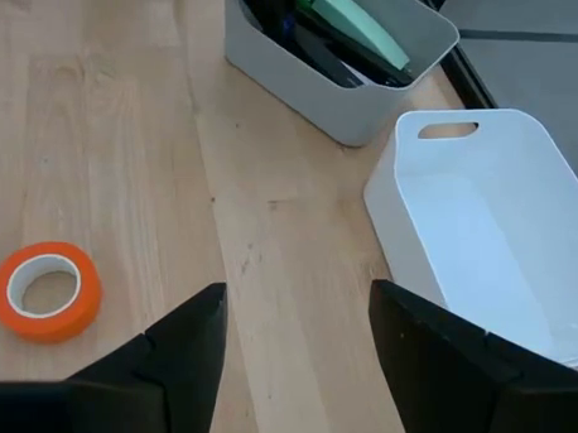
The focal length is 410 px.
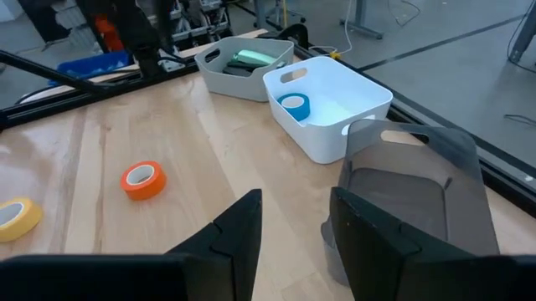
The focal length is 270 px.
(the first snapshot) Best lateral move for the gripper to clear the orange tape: right.
